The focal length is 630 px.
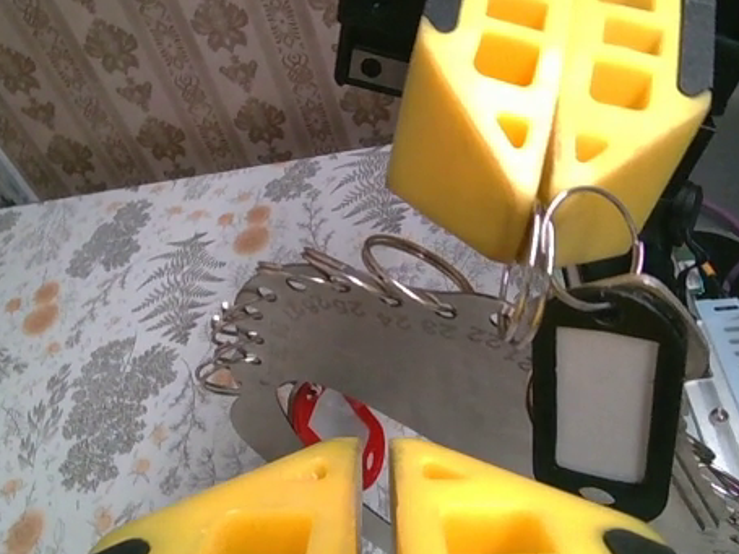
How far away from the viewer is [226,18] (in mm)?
699

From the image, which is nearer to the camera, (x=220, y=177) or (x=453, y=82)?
(x=453, y=82)

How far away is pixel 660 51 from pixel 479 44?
3.2 cm

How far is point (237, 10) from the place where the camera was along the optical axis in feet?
2.269

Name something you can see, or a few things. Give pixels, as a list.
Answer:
- metal band (392,340)
- black tag (609,395)
- thin split ring (583,226)

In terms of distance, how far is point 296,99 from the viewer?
0.773 meters

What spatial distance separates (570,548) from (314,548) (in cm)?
2.5

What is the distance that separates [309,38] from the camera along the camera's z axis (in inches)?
28.02

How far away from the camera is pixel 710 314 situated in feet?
1.605

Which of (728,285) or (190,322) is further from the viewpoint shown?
(190,322)

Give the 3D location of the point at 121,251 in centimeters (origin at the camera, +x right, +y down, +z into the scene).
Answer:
(-28.4, -3.0, 71.8)

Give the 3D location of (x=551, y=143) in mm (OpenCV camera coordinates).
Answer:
(28, -21, 98)

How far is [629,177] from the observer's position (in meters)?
0.100

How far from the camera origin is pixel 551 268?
93 mm

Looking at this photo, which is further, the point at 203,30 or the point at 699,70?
the point at 203,30

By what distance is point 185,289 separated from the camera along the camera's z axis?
0.647 meters

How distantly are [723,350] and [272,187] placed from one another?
484mm

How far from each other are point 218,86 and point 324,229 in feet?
0.834
